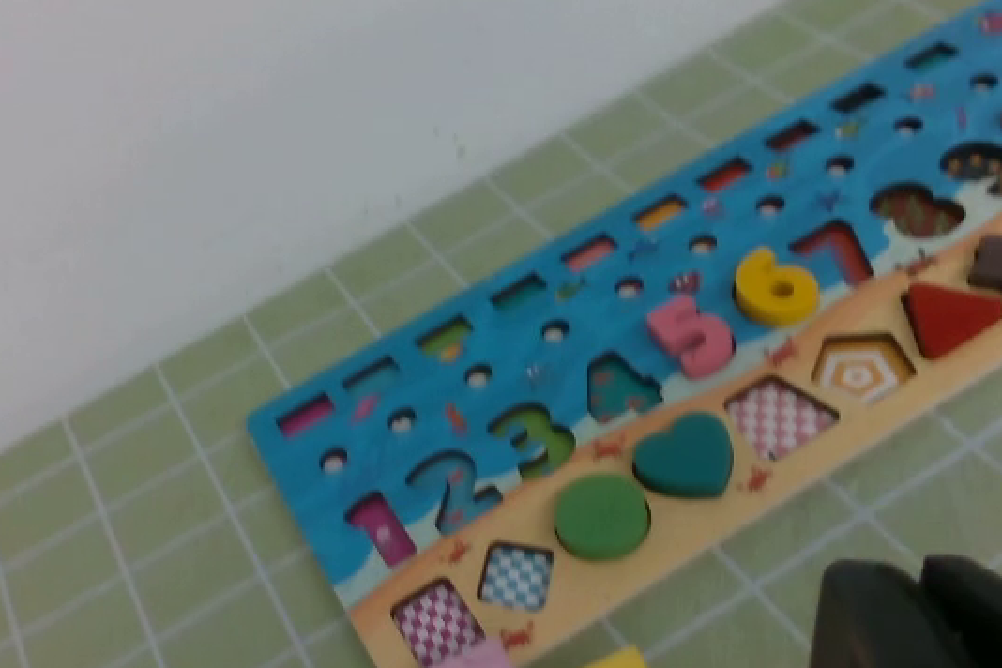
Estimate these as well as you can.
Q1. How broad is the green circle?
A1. 3.5 cm

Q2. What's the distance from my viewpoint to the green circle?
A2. 42.6 cm

